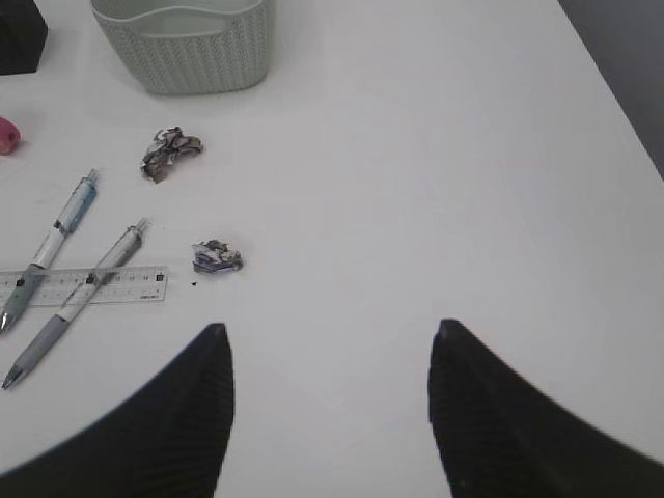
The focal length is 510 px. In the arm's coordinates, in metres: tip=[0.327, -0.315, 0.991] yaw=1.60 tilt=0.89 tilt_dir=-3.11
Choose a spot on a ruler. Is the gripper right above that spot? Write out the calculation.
Ruler: pixel (132, 284)
Spot straight below the gripper: (325, 430)
Error right in the picture ≈ -0.141 m
Error up in the picture ≈ 0.103 m
Picture right, in the arm's axes = (cos(yaw), sin(yaw)) = (cos(1.60), sin(1.60)) = (-0.029, 1.000)
Picture up, in the arm's axes = (-sin(yaw), cos(yaw)) = (-1.000, -0.029)
Move = error right * picture right + error up * picture up = -0.141 * (-0.029, 1.000) + 0.103 * (-1.000, -0.029) = (-0.099, -0.144) m
Goal = tip + move = (0.327, -0.315) + (-0.099, -0.144) = (0.228, -0.459) m
Distance to move = sqrt((-0.099)^2 + (-0.144)^2) = 0.175 m
Lined up (within 0.02 m)? 0.175 >= 0.02, so no
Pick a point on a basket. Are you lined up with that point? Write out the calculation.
Basket: pixel (183, 47)
Spot straight below the gripper: (325, 430)
Error right in the picture ≈ -0.115 m
Error up in the picture ≈ 0.295 m
Picture right, in the arm's axes = (cos(yaw), sin(yaw)) = (cos(1.60), sin(1.60)) = (-0.029, 1.000)
Picture up, in the arm's axes = (-sin(yaw), cos(yaw)) = (-1.000, -0.029)
Move = error right * picture right + error up * picture up = -0.115 * (-0.029, 1.000) + 0.295 * (-1.000, -0.029) = (-0.292, -0.124) m
Goal = tip + move = (0.327, -0.315) + (-0.292, -0.124) = (0.035, -0.439) m
Distance to move = sqrt((-0.292)^2 + (-0.124)^2) = 0.317 m
Lined up (within 0.02 m)? 0.317 >= 0.02, so no
